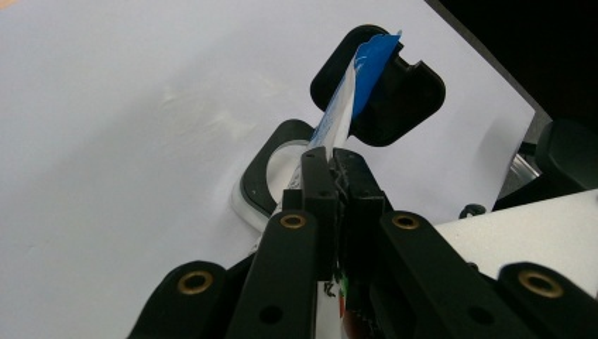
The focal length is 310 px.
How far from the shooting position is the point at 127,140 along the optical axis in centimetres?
26.4

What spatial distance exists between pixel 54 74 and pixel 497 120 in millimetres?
515

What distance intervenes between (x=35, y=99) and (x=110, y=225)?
120 millimetres

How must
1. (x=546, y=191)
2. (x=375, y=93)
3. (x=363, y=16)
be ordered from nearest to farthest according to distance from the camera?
(x=375, y=93) → (x=363, y=16) → (x=546, y=191)

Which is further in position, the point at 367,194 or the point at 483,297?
the point at 367,194

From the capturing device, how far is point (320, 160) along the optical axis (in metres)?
0.110

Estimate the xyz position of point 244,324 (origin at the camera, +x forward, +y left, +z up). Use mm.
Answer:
(48, 9, -24)

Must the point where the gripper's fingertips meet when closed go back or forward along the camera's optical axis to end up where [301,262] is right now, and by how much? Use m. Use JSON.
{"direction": "back", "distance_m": 0.050}

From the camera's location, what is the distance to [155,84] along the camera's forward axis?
28.4 cm

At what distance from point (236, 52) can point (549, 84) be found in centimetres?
109.0

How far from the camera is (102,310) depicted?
0.229 metres

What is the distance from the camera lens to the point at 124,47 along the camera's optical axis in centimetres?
28.3

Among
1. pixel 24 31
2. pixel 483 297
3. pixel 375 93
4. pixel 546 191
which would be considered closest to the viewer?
pixel 483 297

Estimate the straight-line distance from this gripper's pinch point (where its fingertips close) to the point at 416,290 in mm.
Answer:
60

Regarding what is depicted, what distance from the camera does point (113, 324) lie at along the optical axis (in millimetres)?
229

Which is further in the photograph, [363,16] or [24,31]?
[363,16]

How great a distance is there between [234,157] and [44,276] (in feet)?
0.555

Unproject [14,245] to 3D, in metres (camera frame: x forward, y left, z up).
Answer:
(0.222, 0.207, -0.055)

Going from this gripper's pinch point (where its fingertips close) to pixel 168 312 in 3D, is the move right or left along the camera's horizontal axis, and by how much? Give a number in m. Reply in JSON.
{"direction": "left", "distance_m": 0.032}

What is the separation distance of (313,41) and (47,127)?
0.274m

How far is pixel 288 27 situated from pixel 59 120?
0.243m

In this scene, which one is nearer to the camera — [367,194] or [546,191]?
[367,194]

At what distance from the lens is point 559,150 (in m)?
0.350

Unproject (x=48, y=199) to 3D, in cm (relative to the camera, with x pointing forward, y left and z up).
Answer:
(23.5, 19.4, -2.3)

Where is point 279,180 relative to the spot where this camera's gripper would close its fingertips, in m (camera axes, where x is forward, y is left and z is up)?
(0.107, 0.023, -0.005)

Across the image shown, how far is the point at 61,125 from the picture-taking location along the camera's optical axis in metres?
0.250

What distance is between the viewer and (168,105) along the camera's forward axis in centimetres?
28.3
